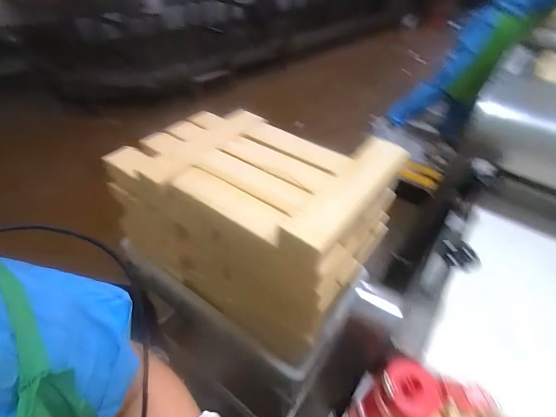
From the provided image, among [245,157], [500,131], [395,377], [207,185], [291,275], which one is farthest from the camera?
[500,131]

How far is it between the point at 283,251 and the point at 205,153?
1.120ft

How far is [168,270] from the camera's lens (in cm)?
85.4

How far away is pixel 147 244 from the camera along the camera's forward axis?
834 millimetres

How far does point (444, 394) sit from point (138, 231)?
2.426ft

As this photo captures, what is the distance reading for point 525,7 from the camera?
1778mm

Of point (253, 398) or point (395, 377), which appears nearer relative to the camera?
point (395, 377)

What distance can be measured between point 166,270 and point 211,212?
37.9 cm

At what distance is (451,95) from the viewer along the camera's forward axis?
90.59 inches

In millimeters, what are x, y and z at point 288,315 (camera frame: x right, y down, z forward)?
(19, 217, 627)

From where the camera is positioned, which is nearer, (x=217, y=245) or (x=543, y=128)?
(x=217, y=245)

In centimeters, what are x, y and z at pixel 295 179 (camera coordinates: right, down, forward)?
(3.4, -6.0, 64.7)

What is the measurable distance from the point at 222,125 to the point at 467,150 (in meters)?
0.639

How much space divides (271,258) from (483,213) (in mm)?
613

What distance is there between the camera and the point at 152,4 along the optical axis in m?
2.334

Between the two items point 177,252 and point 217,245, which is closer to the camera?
point 217,245

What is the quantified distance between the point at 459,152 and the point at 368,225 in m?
0.381

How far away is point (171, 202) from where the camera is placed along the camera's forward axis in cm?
63.8

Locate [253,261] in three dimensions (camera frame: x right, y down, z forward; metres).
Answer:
(-0.049, 0.101, 0.591)

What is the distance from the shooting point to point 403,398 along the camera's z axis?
398mm

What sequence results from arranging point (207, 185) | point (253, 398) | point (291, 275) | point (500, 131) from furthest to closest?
point (253, 398)
point (500, 131)
point (207, 185)
point (291, 275)

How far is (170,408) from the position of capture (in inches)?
13.20

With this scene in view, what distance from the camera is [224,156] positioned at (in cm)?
69.9
